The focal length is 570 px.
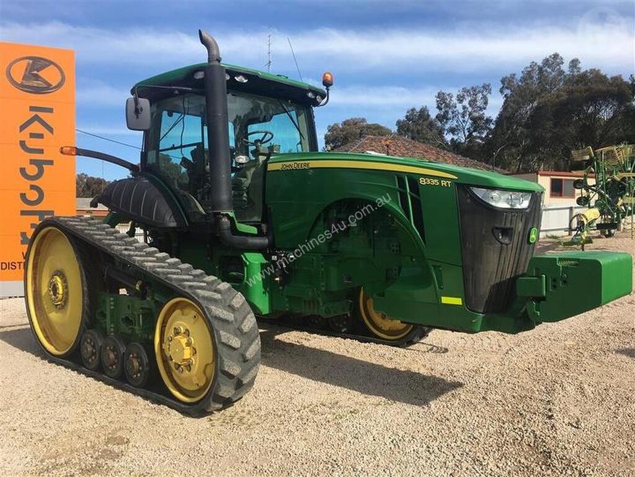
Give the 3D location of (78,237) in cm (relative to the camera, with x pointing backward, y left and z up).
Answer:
(-522, 221, 1)

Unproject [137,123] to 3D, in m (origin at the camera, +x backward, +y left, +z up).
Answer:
(-4.64, 1.48, 0.94)

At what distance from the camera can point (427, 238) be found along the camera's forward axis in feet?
13.6

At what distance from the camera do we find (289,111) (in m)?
5.70

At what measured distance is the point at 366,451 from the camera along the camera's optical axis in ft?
11.3

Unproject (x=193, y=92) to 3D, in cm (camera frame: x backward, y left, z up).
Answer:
(-499, 109, 129)

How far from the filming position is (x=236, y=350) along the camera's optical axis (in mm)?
4008

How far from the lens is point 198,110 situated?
513 cm

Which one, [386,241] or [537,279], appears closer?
[537,279]

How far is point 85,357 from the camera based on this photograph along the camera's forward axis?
512cm

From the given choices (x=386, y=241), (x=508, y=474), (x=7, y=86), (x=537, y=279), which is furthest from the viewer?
(x=7, y=86)

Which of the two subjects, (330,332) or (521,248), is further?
(330,332)

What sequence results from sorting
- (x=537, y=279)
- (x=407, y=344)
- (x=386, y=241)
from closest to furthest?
(x=537, y=279) → (x=386, y=241) → (x=407, y=344)

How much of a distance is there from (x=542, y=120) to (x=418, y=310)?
4584 centimetres

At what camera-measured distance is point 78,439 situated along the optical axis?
369cm

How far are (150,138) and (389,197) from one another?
2.71 m

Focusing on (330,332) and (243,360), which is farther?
(330,332)

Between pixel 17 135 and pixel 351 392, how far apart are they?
8212mm

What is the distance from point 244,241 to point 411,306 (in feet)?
5.04

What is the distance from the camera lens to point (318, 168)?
470 centimetres

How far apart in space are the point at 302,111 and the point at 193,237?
1709 mm

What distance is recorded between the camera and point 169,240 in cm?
576

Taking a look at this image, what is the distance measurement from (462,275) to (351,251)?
1046 millimetres
